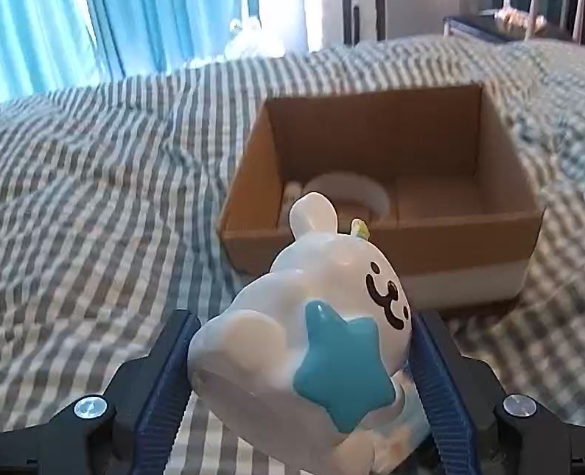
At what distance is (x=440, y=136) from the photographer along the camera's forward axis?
1.411 ft

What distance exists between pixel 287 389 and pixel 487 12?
6.917ft

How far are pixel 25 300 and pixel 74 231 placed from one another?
0.088 meters

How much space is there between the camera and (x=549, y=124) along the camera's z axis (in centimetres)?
53.3

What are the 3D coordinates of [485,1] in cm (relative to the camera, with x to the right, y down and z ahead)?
(105.5, -127.4, 206.2)

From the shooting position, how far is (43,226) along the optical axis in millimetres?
374

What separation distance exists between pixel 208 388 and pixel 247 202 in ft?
0.885

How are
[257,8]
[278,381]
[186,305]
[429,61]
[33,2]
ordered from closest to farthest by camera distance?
[278,381], [186,305], [429,61], [33,2], [257,8]

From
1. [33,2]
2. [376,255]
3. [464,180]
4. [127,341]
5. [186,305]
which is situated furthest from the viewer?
[33,2]

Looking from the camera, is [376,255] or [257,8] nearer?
[376,255]

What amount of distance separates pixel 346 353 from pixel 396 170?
0.398m

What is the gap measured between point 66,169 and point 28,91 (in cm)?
122.1

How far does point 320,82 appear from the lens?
0.647 metres

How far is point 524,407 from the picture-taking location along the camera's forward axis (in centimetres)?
7.2

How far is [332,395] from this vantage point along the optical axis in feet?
0.277

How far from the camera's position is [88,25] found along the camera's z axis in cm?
201.9

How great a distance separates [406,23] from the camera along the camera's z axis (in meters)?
1.911

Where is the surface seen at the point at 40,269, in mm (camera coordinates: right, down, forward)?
(-207, 29, 333)

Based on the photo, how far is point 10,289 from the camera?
12.41 inches

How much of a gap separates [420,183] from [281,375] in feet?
1.340

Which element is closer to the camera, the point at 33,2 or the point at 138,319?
the point at 138,319

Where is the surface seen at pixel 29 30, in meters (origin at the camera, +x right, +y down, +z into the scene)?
(-0.996, -0.754, 1.360)
